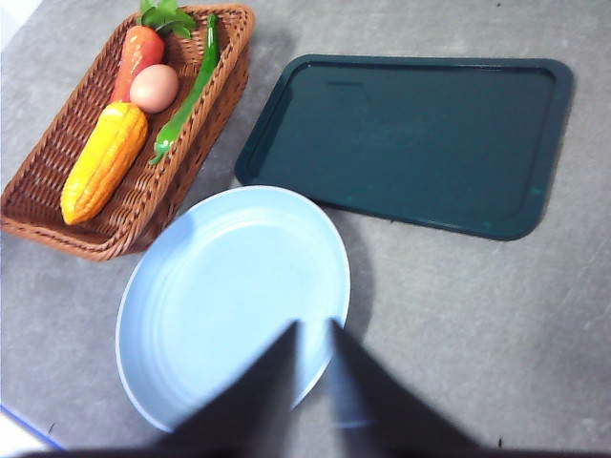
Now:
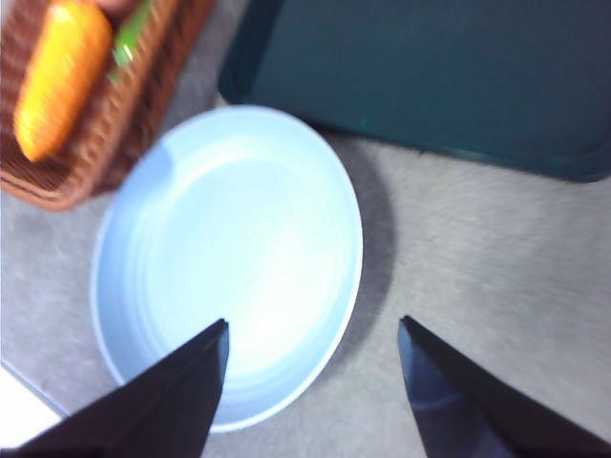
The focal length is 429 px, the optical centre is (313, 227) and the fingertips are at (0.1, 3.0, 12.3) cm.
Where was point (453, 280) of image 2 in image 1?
[418, 312]
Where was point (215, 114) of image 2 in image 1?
[233, 191]
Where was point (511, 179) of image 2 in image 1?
[457, 239]
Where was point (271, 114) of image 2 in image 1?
[280, 190]
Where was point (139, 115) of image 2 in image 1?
[171, 191]
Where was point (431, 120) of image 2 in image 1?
[398, 198]
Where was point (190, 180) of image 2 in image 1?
[206, 244]
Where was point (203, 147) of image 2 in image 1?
[221, 216]
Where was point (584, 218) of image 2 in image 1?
[509, 265]
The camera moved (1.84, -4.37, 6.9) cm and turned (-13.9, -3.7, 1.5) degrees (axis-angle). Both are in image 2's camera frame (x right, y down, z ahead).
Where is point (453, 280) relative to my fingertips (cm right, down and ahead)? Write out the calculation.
In image 1: (418, 312)
Lens distortion: small
With the camera's turn undone = (418, 312) rotated by (13.9, 3.7, -1.5) degrees = (447, 204)
Parallax in y = 204 - 280 = -76 px
Pixels from centre = 204 - 227 = -23 px
Depth = (focal length * move down - pixels from centre * move ahead) / parallax = (429 * (-4.37) - (-23) * 6.9) / (-76) = (-1874.73 - (-158.7)) / (-76) = -1716.03 / (-76) = 22.6 cm
Right of the camera = (x - centre x) * depth / focal length = (453 - 313) * 22.6 / 429 = 7.4 cm
Down from the camera = (y - centre y) * depth / focal length = (280 - 227) * 22.6 / 429 = 2.8 cm
From the fingertips = (right, down, depth) - fingertips = (7.4, 2.8, 22.6) - (0.1, 3.0, 12.3) = (7.3, -0.2, 10.3) cm
Between the fingers? no
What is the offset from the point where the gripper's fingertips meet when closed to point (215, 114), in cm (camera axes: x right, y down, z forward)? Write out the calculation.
In image 1: (233, 191)
Lens distortion: small
With the camera's turn undone = (233, 191) rotated by (13.9, 3.7, -1.5) degrees = (256, 85)
Parallax in x = 256 - 215 = 41 px
Pixels from centre = 256 - 313 = -57 px
Depth = (focal length * move right - pixels from centre * move ahead) / parallax = (429 * 1.84 - (-57) * 6.9) / 41 = (789.36 - (-393.3)) / 41 = 1182.66 / 41 = 28.8 cm
Right of the camera = (x - centre x) * depth / focal length = (215 - 313) * 28.8 / 429 = -6.6 cm
Down from the camera = (y - centre y) * depth / focal length = (114 - 227) * 28.8 / 429 = -7.6 cm
From the fingertips = (right, down, depth) - fingertips = (-6.6, -7.6, 28.8) - (0.1, 3.0, 12.3) = (-6.7, -10.6, 16.5) cm
Between the fingers? no
